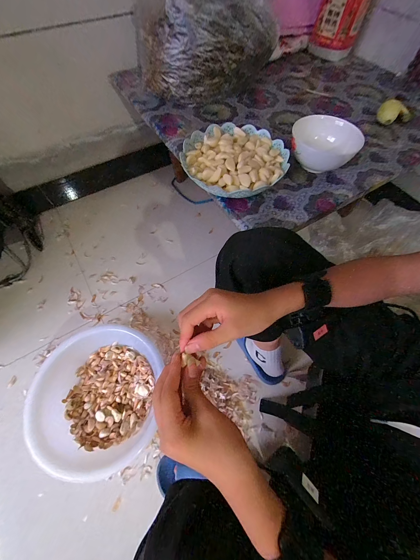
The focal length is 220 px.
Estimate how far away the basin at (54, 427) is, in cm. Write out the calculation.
Edge pixels: (93, 327), (93, 482)
Real size ≈ 40.2 cm
Size in pixels = 482 - 327 = 155 px
Distance = focal length · real size / size in pixels = 220 · 40.2 / 155 = 57.1 cm
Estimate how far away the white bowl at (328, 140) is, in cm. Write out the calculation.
Edge pixels: (292, 142), (364, 142)
Real size ≈ 15.7 cm
Size in pixels = 364 - 292 = 72 px
Distance = focal length · real size / size in pixels = 220 · 15.7 / 72 = 48.0 cm
